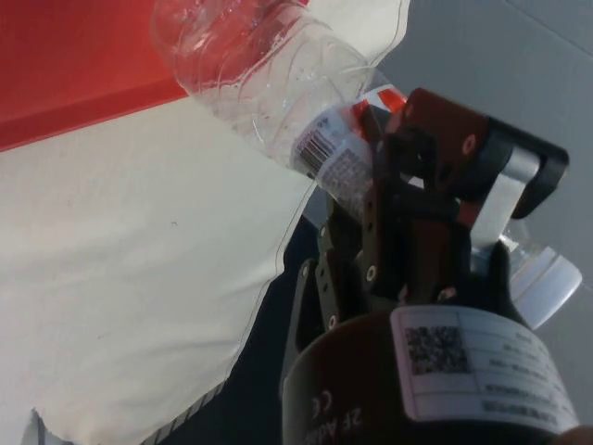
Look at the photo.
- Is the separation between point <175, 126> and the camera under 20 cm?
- No
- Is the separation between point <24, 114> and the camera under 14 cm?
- No
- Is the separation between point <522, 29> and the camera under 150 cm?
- Yes
